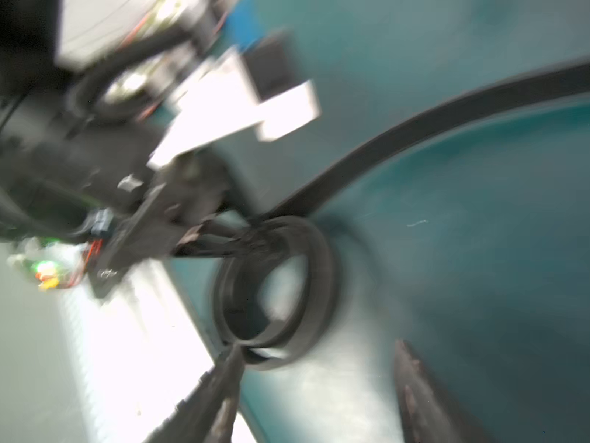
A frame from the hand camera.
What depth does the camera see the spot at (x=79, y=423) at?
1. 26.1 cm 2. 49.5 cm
1
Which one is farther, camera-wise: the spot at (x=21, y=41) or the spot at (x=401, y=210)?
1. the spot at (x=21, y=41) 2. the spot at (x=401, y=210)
2
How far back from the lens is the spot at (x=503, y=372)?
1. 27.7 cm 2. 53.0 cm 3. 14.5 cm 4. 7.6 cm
3
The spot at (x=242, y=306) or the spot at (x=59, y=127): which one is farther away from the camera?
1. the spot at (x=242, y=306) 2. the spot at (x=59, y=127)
1
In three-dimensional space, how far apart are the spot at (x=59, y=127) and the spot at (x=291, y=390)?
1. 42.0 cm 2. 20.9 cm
2
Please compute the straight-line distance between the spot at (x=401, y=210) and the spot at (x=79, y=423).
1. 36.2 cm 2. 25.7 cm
1
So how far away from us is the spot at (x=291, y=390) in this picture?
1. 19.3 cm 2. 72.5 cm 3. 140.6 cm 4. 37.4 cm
1
